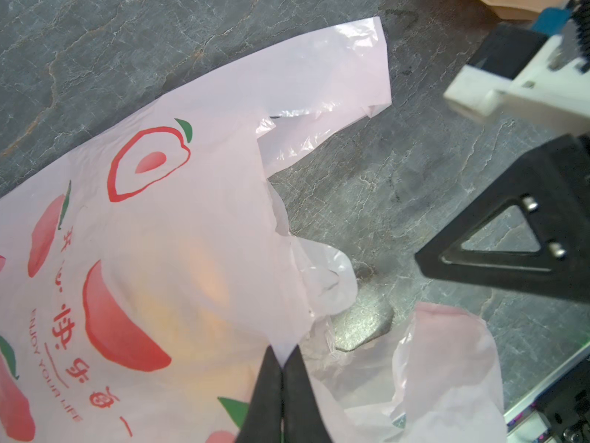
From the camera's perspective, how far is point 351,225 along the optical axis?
0.286 metres

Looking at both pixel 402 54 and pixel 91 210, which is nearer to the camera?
pixel 91 210

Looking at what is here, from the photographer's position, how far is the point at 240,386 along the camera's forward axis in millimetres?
96

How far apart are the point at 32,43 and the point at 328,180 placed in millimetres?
370

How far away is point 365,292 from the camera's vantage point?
0.924 feet

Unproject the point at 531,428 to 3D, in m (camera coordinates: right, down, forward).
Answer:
(0.243, 0.201, 0.280)

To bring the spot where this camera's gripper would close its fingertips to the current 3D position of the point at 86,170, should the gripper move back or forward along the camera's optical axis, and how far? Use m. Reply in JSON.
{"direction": "forward", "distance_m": 0.060}

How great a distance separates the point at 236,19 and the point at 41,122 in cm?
24.8

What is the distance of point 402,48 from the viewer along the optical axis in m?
0.312

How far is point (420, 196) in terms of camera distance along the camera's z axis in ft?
0.980

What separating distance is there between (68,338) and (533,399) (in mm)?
420

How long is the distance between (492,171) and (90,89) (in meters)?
0.473

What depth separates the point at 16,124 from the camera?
9.81 inches

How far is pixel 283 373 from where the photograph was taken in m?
0.080

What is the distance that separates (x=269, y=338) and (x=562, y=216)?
0.122 meters

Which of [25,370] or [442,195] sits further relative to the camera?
[442,195]

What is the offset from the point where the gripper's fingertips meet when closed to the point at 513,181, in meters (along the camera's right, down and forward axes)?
(0.103, -0.066, 0.022)

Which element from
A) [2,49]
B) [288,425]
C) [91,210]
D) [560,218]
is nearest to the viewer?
[288,425]

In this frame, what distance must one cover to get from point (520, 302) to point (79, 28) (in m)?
0.583

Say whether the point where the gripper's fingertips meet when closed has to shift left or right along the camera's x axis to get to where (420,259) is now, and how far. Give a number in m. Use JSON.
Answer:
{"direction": "right", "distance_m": 0.075}

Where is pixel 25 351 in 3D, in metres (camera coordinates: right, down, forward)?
(-0.142, 0.064, 0.120)

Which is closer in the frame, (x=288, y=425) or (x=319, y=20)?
(x=288, y=425)

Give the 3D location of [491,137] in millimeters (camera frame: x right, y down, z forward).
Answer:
(232, -94, 316)

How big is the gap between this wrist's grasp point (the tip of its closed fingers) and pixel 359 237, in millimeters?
210

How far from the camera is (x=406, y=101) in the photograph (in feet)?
1.007

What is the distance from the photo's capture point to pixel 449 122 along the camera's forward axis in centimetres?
31.1

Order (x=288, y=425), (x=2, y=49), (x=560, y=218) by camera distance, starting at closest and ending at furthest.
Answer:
1. (x=288, y=425)
2. (x=560, y=218)
3. (x=2, y=49)
